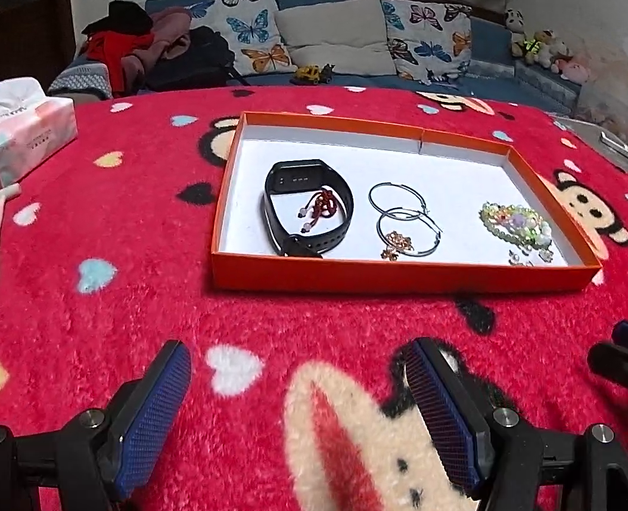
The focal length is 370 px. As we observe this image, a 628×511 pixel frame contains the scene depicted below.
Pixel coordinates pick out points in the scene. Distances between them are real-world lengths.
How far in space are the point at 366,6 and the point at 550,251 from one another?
180.0 cm

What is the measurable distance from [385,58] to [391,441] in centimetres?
191.3

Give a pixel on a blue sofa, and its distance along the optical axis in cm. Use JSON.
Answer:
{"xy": [494, 67], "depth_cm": 195.4}

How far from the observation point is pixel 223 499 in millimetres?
135

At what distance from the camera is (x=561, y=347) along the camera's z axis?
21.2 cm

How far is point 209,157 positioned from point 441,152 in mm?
240

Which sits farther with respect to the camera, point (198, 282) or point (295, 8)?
point (295, 8)

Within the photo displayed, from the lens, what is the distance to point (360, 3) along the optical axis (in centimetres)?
154.4

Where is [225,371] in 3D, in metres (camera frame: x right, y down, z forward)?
(-0.046, 0.061, 0.182)

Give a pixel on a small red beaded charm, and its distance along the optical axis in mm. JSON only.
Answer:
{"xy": [322, 207], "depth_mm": 273}

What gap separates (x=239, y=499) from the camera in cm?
13.6

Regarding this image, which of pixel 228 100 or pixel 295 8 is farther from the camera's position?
pixel 295 8

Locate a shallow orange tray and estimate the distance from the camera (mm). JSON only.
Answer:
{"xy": [392, 278], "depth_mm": 217}

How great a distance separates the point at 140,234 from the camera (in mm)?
247

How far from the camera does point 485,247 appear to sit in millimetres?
274

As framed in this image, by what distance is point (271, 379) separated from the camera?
18.2 cm

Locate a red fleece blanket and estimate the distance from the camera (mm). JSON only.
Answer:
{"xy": [154, 327], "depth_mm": 195}

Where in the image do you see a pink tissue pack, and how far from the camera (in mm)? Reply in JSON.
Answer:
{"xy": [20, 136], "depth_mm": 263}

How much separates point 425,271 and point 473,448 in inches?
6.02

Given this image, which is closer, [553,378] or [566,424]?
[566,424]

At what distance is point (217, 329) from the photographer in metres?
0.200

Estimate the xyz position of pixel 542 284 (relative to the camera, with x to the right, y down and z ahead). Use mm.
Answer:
(173, 23, 239)

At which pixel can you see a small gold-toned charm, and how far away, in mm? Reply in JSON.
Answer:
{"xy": [395, 242], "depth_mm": 265}
